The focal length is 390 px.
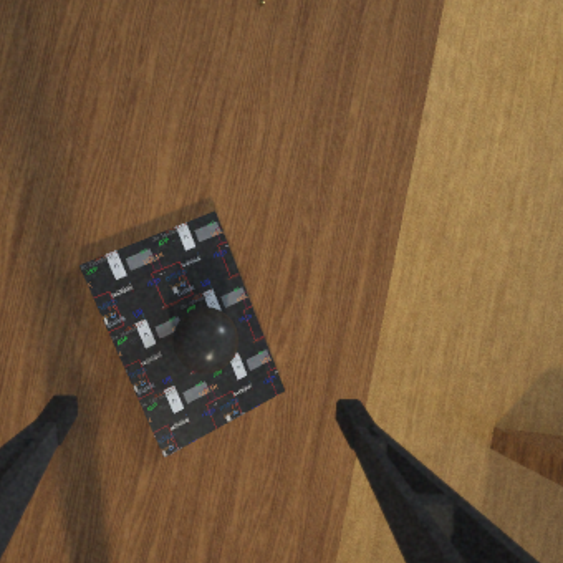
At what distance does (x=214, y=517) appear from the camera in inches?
18.43

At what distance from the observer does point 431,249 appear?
1.461m

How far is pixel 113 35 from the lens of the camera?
1.213 feet

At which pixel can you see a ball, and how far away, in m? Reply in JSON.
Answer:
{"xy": [206, 340], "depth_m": 0.361}

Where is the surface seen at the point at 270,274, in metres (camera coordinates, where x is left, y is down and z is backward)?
(0.016, -0.011, -0.473)

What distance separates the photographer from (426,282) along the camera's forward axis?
146.3 cm

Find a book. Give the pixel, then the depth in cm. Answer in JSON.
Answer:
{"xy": [149, 312], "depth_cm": 39.8}

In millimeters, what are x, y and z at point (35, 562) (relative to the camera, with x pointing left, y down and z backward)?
(257, 291, -385)

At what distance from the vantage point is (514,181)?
1.602 m

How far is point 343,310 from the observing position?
52.1cm

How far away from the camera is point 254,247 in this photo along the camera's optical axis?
0.460 meters

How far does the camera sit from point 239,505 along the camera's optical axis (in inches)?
18.93
